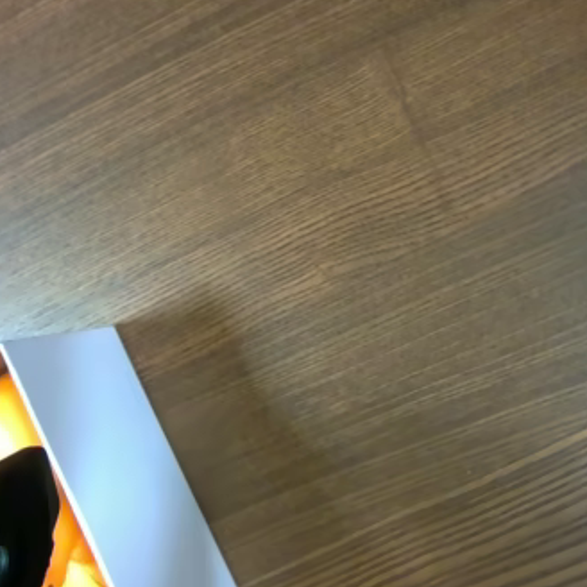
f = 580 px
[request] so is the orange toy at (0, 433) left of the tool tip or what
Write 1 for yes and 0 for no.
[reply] 1
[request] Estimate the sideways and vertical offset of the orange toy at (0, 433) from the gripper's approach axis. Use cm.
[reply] left by 15.3 centimeters / down by 10.2 centimeters
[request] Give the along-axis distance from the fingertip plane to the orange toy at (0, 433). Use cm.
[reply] 12.7 centimeters
